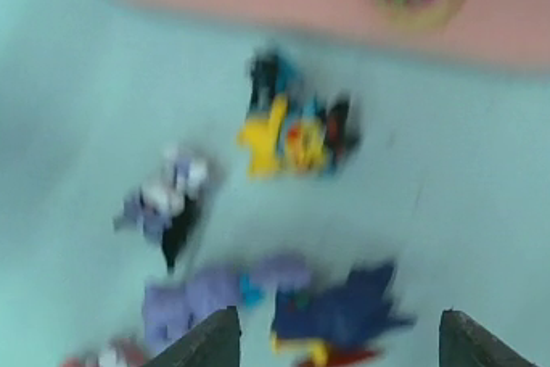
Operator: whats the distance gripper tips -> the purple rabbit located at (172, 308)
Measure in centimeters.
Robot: 20.0 cm
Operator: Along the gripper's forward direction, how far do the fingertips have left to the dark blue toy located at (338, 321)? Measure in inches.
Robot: 3.4 in
